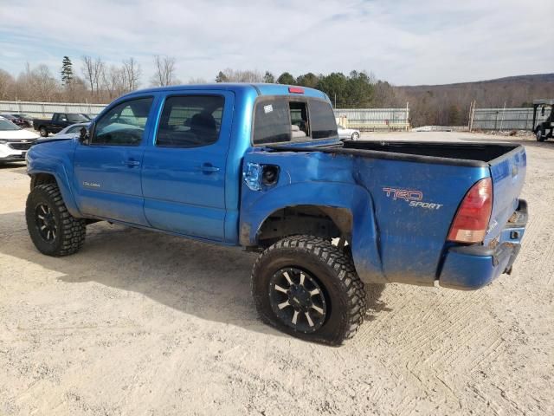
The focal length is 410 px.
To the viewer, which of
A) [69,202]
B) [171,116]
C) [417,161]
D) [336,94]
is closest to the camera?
[417,161]

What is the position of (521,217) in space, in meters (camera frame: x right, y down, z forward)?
(2.09, 0.08, 3.49)

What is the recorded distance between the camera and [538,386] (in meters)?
2.64

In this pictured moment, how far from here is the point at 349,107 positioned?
58.6 meters

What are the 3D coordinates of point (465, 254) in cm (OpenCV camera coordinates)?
(116, 29, 253)

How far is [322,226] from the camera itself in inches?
140

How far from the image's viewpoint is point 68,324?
3439 millimetres

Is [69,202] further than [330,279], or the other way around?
[69,202]

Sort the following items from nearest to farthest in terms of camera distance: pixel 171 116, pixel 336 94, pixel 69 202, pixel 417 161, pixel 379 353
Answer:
pixel 417 161 < pixel 379 353 < pixel 171 116 < pixel 69 202 < pixel 336 94

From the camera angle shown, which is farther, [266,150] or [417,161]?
[266,150]

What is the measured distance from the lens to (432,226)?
8.53ft

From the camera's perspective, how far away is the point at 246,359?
9.78 ft

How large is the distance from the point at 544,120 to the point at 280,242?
96.9 ft

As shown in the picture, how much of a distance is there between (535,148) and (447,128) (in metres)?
30.4

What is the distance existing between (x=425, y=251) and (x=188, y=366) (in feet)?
5.95

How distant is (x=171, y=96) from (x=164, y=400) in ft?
8.74

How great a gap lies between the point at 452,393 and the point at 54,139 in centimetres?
535

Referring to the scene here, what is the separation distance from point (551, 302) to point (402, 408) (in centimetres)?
222

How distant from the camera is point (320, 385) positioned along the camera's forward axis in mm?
2695

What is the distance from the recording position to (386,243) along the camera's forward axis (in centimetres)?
278

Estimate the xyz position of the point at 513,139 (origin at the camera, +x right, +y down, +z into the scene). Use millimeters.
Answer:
(16307, -4740, 28219)

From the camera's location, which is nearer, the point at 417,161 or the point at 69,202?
the point at 417,161

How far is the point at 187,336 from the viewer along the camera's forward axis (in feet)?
10.7
